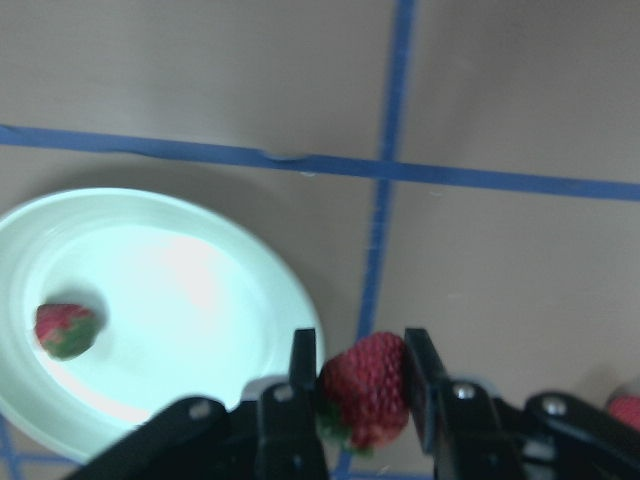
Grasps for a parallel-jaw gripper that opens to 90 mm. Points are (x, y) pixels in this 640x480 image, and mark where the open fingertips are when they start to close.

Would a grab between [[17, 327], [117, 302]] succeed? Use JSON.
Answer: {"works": true}

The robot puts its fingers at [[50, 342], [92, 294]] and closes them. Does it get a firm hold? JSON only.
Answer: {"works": true}

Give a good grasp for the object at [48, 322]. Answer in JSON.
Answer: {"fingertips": [[67, 362], [70, 275]]}

